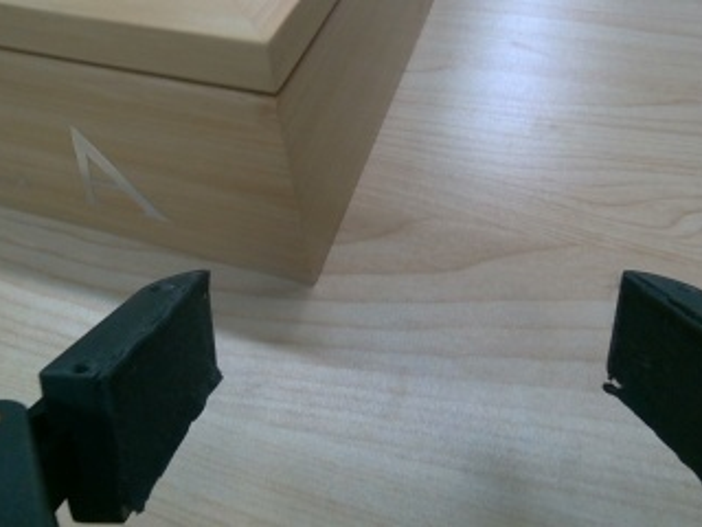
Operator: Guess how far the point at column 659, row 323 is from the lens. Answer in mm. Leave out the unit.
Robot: 76
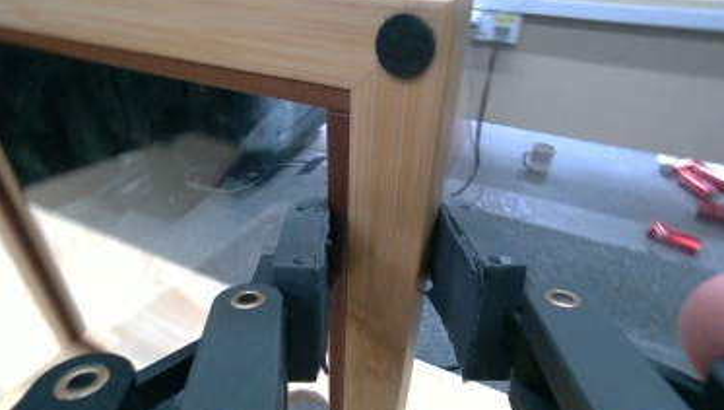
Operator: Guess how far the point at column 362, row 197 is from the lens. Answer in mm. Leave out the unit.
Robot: 89
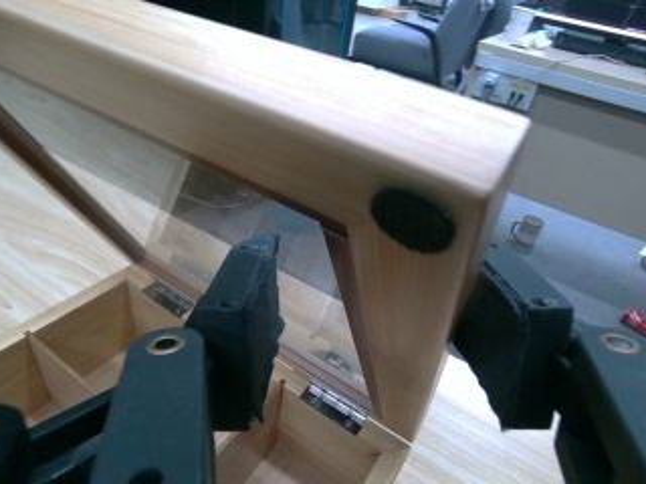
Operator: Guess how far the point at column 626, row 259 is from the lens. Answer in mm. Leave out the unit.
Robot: 1837
